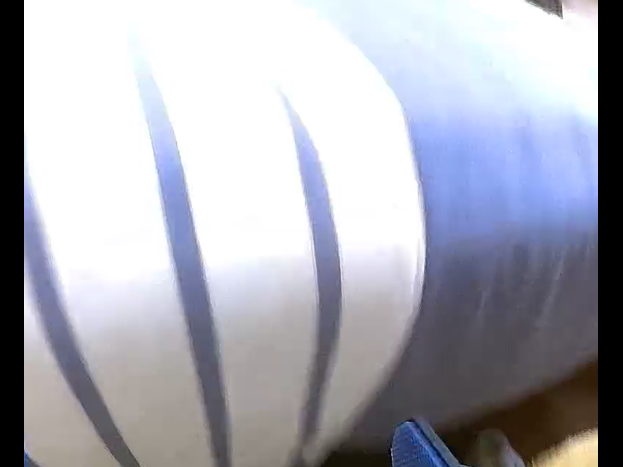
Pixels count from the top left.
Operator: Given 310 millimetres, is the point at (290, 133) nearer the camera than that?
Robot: Yes.
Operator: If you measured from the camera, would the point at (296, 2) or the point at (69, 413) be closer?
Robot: The point at (69, 413).
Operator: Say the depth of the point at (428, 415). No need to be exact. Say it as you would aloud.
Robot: Three hundred thirty-nine millimetres.
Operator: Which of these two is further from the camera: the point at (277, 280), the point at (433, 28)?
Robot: The point at (433, 28).
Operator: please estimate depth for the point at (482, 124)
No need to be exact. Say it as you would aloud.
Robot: Two hundred twenty-seven millimetres.
